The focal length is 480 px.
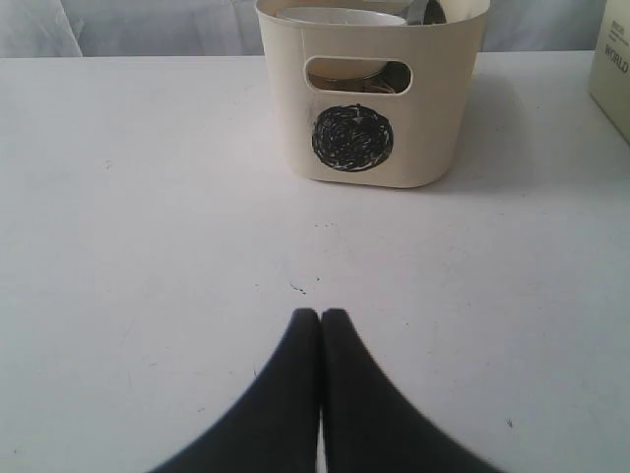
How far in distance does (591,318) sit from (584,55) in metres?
0.466

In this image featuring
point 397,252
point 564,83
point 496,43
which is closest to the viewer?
point 397,252

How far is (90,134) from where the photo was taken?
52.8cm

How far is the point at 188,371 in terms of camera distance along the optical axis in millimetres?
288

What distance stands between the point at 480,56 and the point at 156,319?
0.546 metres

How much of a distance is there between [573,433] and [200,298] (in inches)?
9.13

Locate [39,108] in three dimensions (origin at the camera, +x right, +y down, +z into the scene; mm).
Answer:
(-325, -126, 582)

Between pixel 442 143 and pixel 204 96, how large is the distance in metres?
0.321

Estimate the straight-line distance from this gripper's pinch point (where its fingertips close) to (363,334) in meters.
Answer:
0.190

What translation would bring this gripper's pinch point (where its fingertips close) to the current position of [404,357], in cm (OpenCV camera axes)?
(5.2, 5.3, 16.9)

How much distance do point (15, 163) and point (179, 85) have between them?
8.59 inches

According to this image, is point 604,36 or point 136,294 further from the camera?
point 604,36

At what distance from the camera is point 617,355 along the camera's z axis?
284 mm

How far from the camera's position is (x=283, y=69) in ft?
1.207

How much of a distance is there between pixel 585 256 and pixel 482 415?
157 mm

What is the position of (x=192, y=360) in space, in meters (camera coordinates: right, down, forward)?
(-0.073, 0.087, 0.293)

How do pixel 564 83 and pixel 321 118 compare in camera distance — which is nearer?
pixel 321 118

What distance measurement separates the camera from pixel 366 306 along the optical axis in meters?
0.320

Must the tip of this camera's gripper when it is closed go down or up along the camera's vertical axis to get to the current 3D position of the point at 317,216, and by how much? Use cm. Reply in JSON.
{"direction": "up", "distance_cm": 3.1}

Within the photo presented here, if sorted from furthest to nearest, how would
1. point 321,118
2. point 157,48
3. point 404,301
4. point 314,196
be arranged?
1. point 157,48
2. point 314,196
3. point 321,118
4. point 404,301

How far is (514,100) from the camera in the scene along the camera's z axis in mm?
548

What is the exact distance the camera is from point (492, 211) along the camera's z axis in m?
0.394

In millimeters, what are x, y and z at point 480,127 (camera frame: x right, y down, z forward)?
(173, -90, 503)

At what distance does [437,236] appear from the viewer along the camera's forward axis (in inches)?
14.65

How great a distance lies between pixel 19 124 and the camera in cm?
55.1

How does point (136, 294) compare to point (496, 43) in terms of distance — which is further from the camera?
point (496, 43)

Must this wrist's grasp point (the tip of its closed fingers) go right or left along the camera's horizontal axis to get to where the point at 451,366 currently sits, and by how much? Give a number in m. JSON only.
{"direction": "right", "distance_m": 0.078}
